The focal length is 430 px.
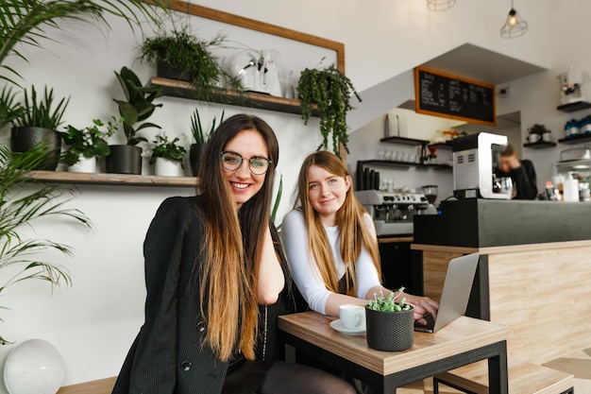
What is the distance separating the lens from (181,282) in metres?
1.09

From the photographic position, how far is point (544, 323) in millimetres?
2539

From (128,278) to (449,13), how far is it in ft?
12.7

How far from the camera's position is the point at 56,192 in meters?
2.36

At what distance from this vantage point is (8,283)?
2.24 m

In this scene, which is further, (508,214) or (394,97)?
(394,97)

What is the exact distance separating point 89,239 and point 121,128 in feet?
2.23

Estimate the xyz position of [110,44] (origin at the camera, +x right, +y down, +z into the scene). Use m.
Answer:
(-1.11, -0.91, 2.56)

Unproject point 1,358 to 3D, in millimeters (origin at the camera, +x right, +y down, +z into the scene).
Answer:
(-1513, 831, 2193)

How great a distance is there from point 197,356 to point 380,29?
338 cm

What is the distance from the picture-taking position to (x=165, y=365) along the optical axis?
40.1 inches

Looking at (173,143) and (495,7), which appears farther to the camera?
(495,7)

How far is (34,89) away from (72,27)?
431 millimetres

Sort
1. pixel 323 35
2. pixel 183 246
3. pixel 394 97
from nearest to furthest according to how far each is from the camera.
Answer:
pixel 183 246 → pixel 323 35 → pixel 394 97

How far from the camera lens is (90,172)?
7.46ft

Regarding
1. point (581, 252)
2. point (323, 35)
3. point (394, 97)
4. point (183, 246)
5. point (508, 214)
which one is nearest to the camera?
point (183, 246)

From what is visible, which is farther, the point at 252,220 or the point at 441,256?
the point at 441,256

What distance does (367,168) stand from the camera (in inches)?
199

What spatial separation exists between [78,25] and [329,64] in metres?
1.77

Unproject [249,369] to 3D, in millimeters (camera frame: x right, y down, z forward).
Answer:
(-133, 503, 1240)

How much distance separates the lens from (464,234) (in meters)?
2.26

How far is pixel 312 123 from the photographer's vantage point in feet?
10.8

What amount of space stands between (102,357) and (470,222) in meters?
2.18
